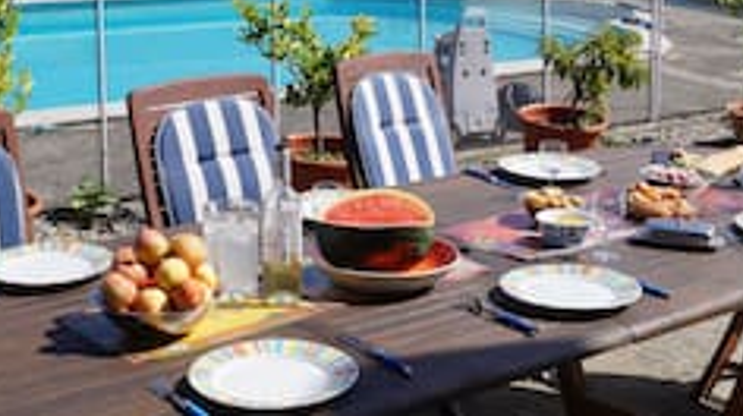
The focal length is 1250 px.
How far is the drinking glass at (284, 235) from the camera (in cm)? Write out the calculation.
Opposite edges: (281, 185), (281, 298)
True size across the view: about 22.5 cm
Apparent size = 298 - 185 = 113 px
Depth = focal length * true size / apparent size = 1250 * 22.5 / 113 = 248.9 cm
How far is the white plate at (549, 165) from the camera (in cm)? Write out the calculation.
Opposite edges: (495, 164), (602, 170)
True size across the view: about 30.7 cm
Apparent size = sqrt((602 - 495)^2 + (170 - 164)^2) = 107 px
Depth = focal length * true size / apparent size = 1250 * 30.7 / 107 = 358.6 cm
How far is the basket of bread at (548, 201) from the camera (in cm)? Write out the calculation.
Opposite edges: (524, 210), (580, 197)
True size across the view: about 14.1 cm
Apparent size = sqrt((580 - 524)^2 + (210 - 197)^2) = 57 px
Depth = focal length * true size / apparent size = 1250 * 14.1 / 57 = 309.2 cm
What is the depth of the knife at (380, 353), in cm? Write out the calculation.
Opposite edges: (340, 334), (413, 375)
True size across the view: about 14.7 cm
Apparent size = sqrt((413 - 340)^2 + (375 - 334)^2) = 84 px
Depth = focal length * true size / apparent size = 1250 * 14.7 / 84 = 218.8 cm
